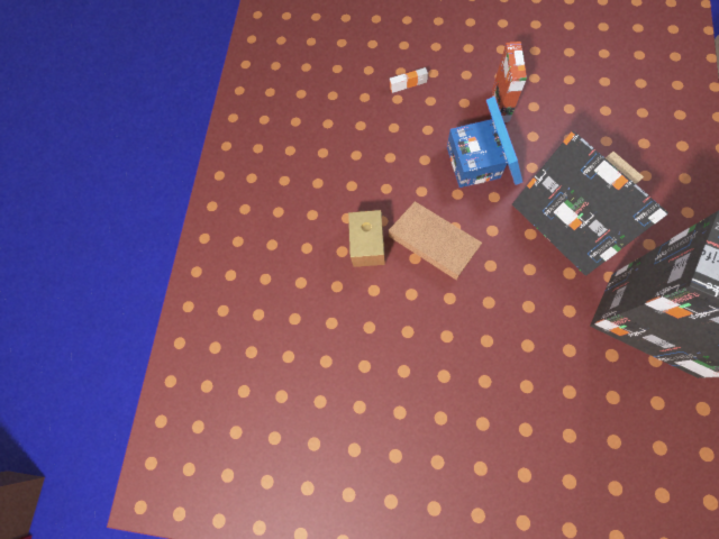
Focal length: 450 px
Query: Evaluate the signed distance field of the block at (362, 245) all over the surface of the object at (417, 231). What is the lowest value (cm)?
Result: 1.0
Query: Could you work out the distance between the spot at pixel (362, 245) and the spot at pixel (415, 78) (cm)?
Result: 33.5
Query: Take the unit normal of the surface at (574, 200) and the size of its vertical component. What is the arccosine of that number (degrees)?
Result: 66
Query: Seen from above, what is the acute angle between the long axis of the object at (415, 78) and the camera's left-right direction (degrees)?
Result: 16
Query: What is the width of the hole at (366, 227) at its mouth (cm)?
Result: 1.6
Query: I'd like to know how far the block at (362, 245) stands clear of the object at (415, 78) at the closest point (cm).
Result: 25.3
